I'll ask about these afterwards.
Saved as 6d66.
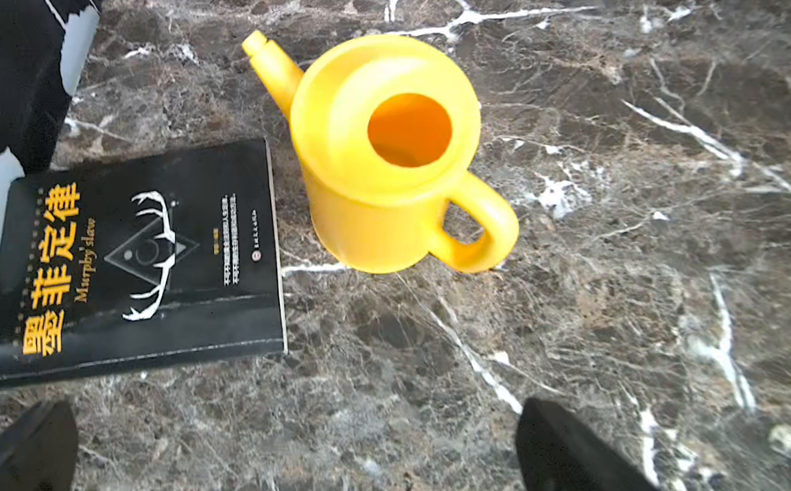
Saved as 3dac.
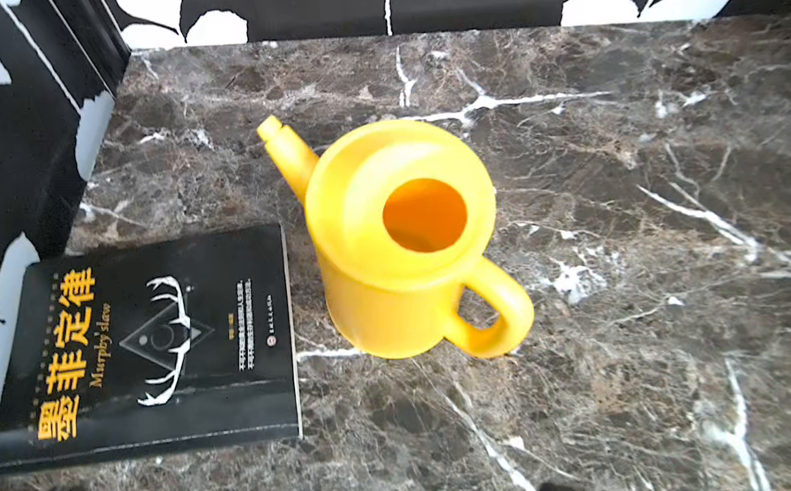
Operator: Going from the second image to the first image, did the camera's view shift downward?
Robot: Yes.
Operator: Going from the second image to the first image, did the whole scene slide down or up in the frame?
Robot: Up.
